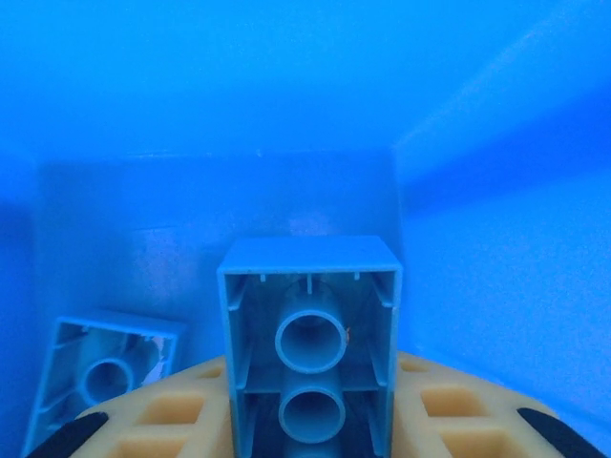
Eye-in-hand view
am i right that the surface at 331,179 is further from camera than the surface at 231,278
yes
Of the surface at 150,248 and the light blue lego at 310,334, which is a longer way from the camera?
The surface at 150,248 is the more distant one.
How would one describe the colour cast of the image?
Strongly blue overall.
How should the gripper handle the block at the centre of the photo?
It should hold the block firmly by its opposite sides and lift it straight up, clear of the container walls.
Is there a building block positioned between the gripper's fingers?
Yes, there is.
